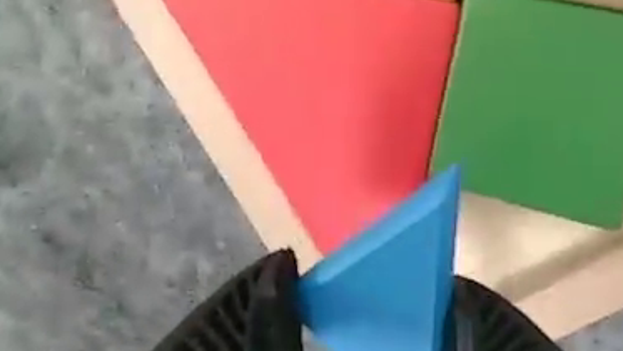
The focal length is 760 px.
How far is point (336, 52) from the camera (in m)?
0.17
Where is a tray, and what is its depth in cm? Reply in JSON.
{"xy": [206, 102], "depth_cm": 18.1}
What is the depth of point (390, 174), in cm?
16.7
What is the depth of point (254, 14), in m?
0.17
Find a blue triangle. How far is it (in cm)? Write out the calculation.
Position in the image: (390, 306)
Edge pixels: (300, 296), (452, 305)
Apparent span = sqrt((452 - 300)^2 + (305 - 296)^2) = 152 px
Physical span ≈ 2.5 cm
Distance = focal length * physical span / apparent span = 760 * 2.5 / 152 = 12.5 cm
